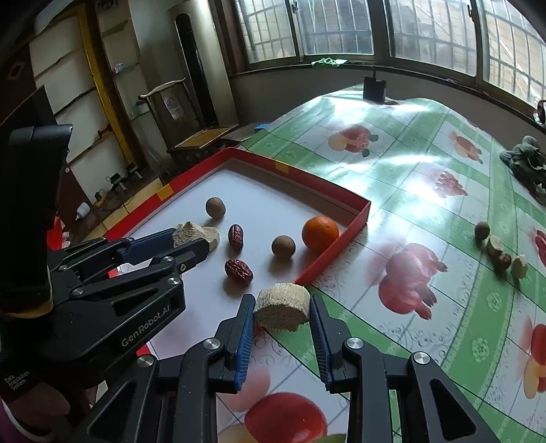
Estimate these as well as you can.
Please tell me the depth of the point at (424, 92) as seen from the camera. Use cm.
~88.0 cm

depth of the point at (274, 139)
Use cm.
~40.4 cm

Measure the point at (408, 130) to the fruit-print tablecloth at (421, 191), straight line. Use cm.
~18.6 cm

